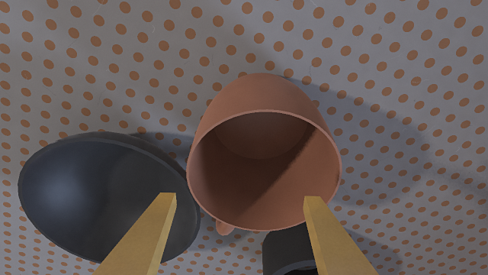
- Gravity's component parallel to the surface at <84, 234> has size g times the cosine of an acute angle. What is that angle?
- 26°.
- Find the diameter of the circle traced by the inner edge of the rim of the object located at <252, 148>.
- 0.089m.
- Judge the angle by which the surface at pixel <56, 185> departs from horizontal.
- 53°.
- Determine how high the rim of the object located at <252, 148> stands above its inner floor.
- 0.070m.
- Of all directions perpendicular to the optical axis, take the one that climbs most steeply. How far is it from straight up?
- 58°.
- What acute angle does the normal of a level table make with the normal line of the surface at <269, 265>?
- 90°.
